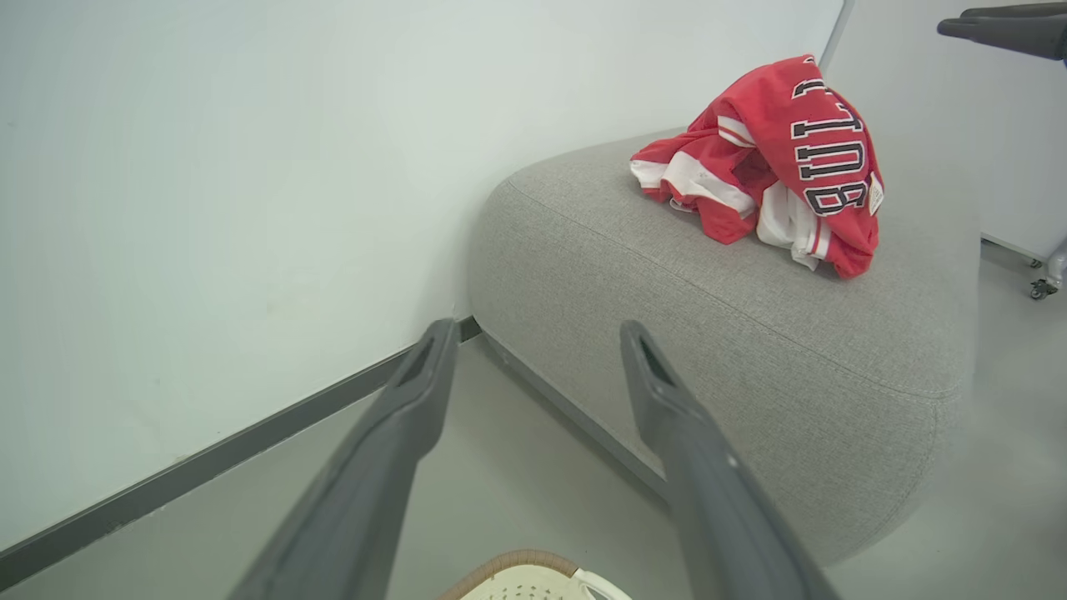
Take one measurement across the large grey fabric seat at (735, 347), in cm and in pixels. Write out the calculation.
Real size: about 51.7 cm
Edge pixels: (483, 328), (971, 366)
Size in the image = sqrt((971 - 483)^2 + (366 - 328)^2) = 489 px
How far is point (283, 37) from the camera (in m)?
0.335
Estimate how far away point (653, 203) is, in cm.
44.8
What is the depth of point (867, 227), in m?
0.346
